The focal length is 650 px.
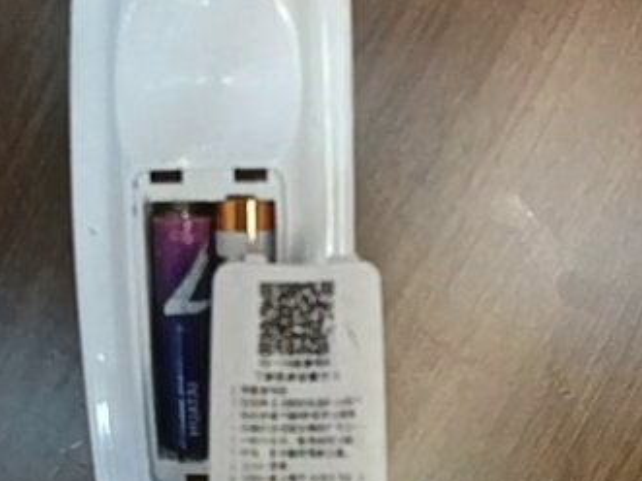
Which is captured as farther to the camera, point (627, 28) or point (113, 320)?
point (627, 28)

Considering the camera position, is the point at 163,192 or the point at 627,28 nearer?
the point at 163,192

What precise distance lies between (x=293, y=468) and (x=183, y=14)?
7.0 centimetres

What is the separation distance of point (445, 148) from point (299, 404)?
6.4 cm

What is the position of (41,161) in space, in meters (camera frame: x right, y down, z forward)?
(-0.054, -0.015, 0.118)

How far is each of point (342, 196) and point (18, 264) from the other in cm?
6.6

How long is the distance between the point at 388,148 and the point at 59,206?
0.214 feet

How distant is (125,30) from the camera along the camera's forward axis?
0.319 ft

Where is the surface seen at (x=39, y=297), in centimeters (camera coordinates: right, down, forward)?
(-5.6, 1.2, 12.2)

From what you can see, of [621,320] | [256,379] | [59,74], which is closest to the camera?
[256,379]

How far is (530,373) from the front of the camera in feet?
0.44

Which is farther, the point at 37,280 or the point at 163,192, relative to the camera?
the point at 37,280

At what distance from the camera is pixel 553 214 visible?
13.1 centimetres

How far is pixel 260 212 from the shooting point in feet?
0.34

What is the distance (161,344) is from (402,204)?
5.3 cm

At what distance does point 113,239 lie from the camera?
102 mm

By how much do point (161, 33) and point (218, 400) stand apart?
0.06 metres

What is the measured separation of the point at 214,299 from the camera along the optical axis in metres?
0.09

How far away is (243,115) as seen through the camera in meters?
0.10

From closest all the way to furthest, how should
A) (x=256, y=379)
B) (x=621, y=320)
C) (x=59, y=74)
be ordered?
(x=256, y=379) < (x=59, y=74) < (x=621, y=320)

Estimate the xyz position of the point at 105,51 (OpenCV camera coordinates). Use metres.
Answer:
(-0.035, -0.030, 0.098)

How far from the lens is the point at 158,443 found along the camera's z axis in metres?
0.11

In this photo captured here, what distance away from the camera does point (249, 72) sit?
3.93 inches
